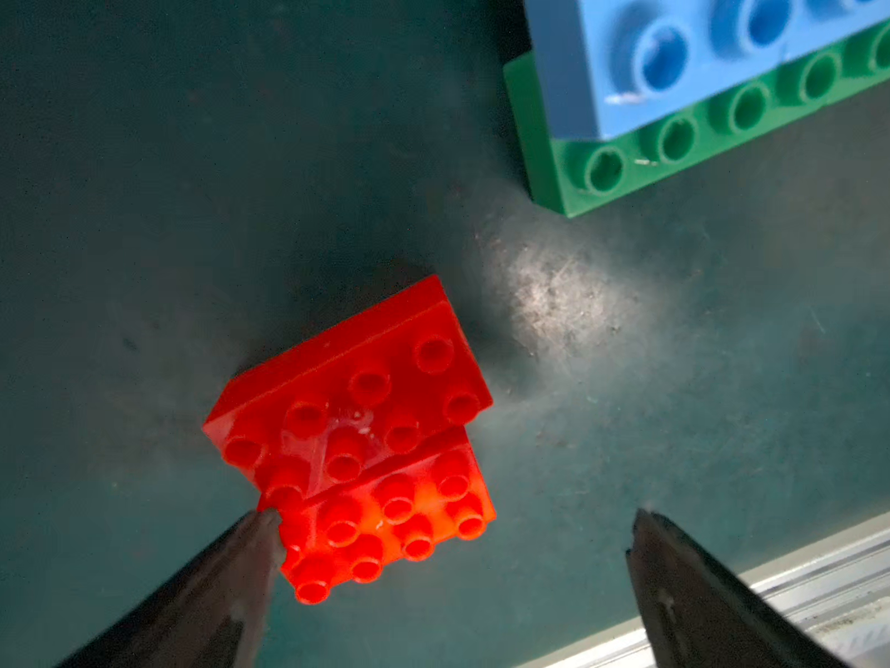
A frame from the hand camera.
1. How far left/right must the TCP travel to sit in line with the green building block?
right by 2.5 centimetres
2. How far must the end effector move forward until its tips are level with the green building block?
about 1.6 centimetres
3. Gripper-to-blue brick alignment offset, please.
right by 2.4 centimetres, up by 9.5 centimetres
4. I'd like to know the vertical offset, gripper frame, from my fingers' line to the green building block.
up by 8.0 centimetres
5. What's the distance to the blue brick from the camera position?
about 5.1 centimetres
